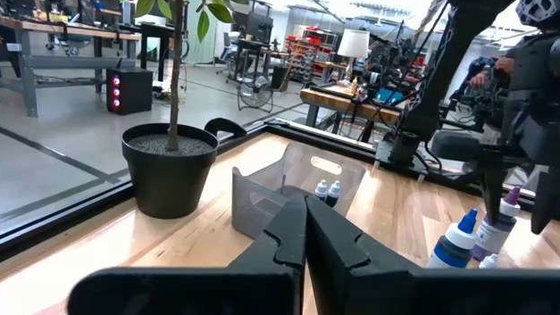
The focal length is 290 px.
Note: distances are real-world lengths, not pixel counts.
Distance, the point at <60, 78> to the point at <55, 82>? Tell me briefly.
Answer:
Best guess: 0.34 metres.
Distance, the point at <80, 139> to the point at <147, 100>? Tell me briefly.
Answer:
Best guess: 0.96 metres.
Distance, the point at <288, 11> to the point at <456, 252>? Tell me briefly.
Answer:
Best guess: 4.96 metres.
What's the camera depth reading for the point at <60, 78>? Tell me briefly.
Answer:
Looks like 3.21 metres.
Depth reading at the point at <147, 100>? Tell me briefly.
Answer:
Around 3.15 metres.
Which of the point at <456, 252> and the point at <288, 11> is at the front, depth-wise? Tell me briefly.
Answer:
The point at <456, 252> is closest.
